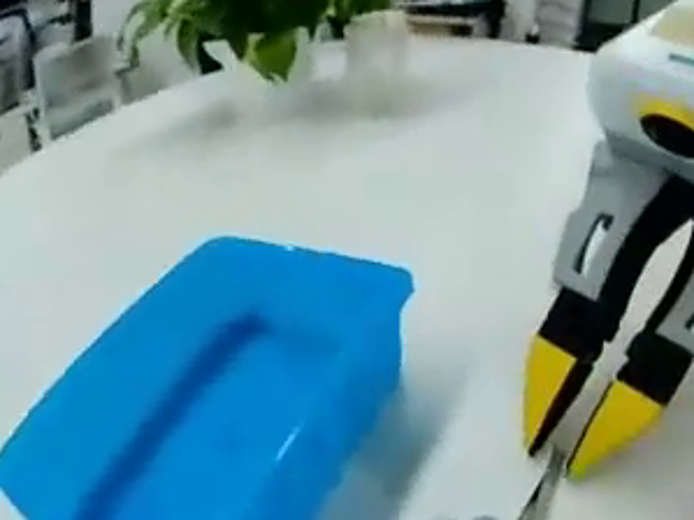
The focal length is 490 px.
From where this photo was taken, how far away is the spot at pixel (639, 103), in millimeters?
112 mm.

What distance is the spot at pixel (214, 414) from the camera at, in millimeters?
222 mm.

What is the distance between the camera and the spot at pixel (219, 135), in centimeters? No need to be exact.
64 cm.

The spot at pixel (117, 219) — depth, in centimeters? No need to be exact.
46 cm.

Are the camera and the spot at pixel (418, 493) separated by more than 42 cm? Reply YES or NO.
NO.

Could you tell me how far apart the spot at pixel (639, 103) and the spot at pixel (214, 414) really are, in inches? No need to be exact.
8 in.

